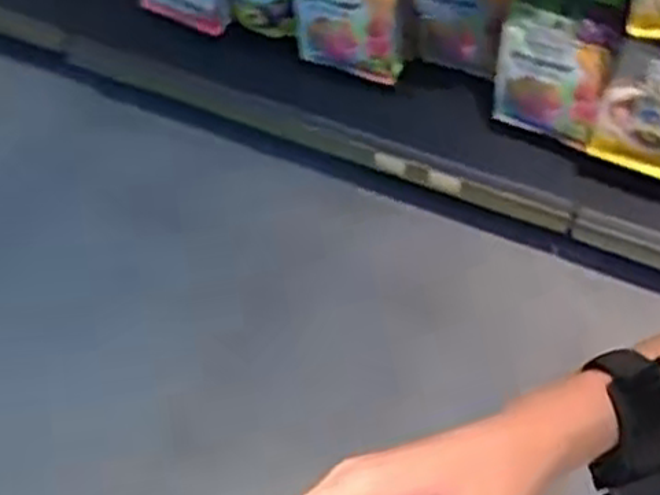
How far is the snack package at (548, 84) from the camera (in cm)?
167.5
